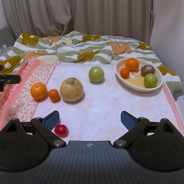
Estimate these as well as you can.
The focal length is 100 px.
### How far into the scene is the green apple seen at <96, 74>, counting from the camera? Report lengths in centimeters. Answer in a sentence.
The distance between the lens and the green apple seen at <96, 74> is 35.1 cm.

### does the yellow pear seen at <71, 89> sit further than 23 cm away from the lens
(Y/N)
Y.

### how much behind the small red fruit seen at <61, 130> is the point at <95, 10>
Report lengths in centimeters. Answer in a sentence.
The range offset of the point at <95, 10> beyond the small red fruit seen at <61, 130> is 85.2 cm.

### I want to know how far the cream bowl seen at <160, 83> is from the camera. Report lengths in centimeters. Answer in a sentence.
From the lens, the cream bowl seen at <160, 83> is about 32.6 cm away.

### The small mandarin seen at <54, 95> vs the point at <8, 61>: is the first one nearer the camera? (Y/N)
Y.

